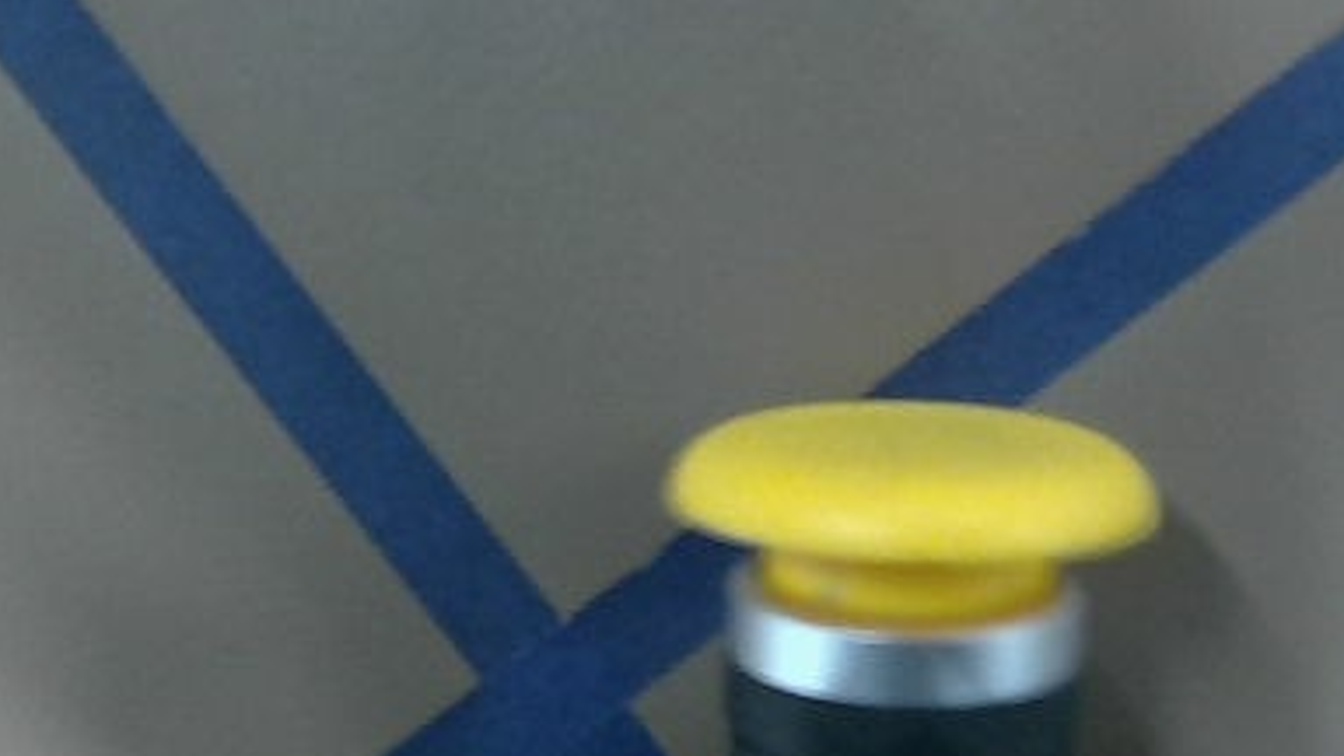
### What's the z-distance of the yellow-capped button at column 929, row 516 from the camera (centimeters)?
12.1 cm

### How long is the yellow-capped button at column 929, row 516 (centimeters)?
3.8 cm

